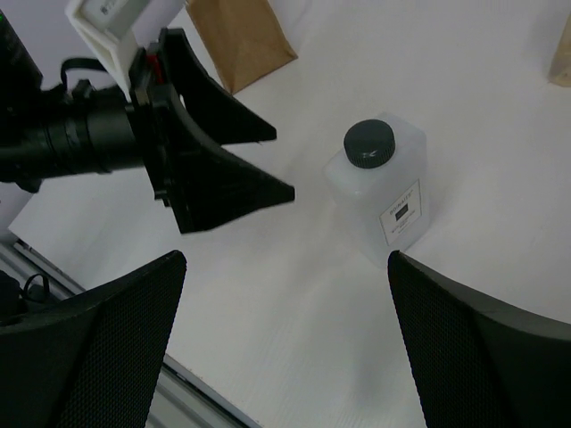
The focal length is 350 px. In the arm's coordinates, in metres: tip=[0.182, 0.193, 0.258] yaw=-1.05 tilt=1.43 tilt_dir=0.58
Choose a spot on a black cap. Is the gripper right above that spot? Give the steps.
Black cap: pixel (369, 140)
Where the gripper would land: (380, 350)
Offset right in the picture ≈ 0.036 m, ignoring height (the point only appears left of the landing spot because of the viewpoint)
Offset up in the picture ≈ 0.109 m
Picture right, in the arm's axes = (cos(yaw), sin(yaw)) = (cos(-1.05), sin(-1.05)) = (0.498, -0.867)
Picture up, in the arm's axes = (-sin(yaw), cos(yaw)) = (0.867, 0.498)
Move = offset right × picture right + offset up × picture up = 0.036 × (0.498, -0.867) + 0.109 × (0.867, 0.498) = (0.112, 0.023) m
Goal = tip + move = (0.182, 0.193) + (0.112, 0.023) = (0.294, 0.216) m
Distance to move = √(0.112² + 0.023²) = 0.114 m
Lined up (within 0.02 m)? 0.114 ≥ 0.02, so no
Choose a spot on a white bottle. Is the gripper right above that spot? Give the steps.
White bottle: pixel (376, 176)
Where the gripper would land: (380, 350)
Offset right in the picture ≈ 0.035 m
Offset up in the picture ≈ 0.091 m
Picture right, in the arm's axes = (cos(yaw), sin(yaw)) = (cos(-1.05), sin(-1.05)) = (0.498, -0.867)
Picture up, in the arm's axes = (-sin(yaw), cos(yaw)) = (0.867, 0.498)
Move = offset right × picture right + offset up × picture up = 0.035 × (0.498, -0.867) + 0.091 × (0.867, 0.498) = (0.096, 0.015) m
Goal = tip + move = (0.182, 0.193) + (0.096, 0.015) = (0.278, 0.208) m
Distance to move = √(0.096² + 0.015²) = 0.097 m
Lined up (within 0.02 m)? 0.097 ≥ 0.02, so no
